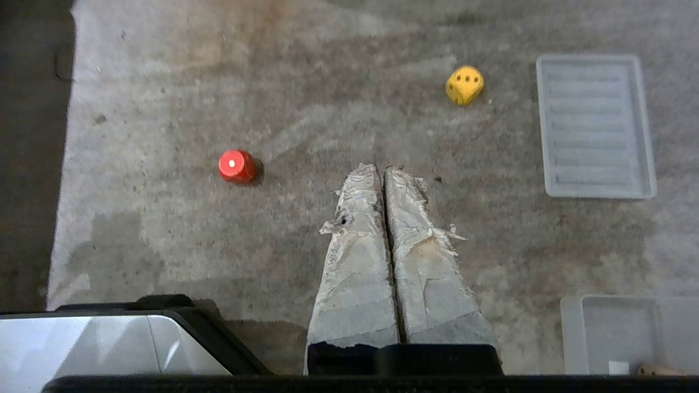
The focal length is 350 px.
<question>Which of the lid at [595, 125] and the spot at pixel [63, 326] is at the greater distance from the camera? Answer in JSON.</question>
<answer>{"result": "lid at [595, 125]"}</answer>
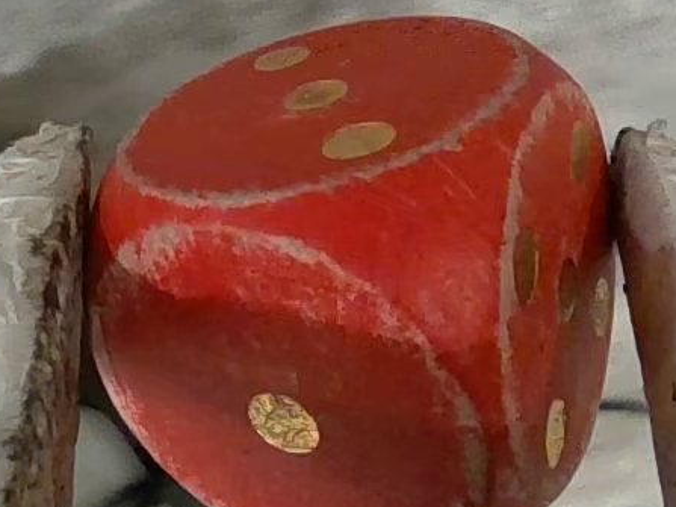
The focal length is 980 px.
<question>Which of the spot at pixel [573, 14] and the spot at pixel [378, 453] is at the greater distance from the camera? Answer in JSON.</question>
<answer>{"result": "spot at pixel [573, 14]"}</answer>
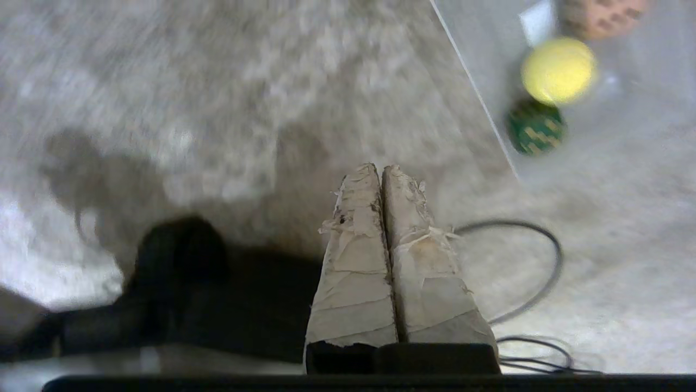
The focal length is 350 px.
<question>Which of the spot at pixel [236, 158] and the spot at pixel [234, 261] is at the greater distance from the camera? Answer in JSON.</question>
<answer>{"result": "spot at pixel [234, 261]"}</answer>
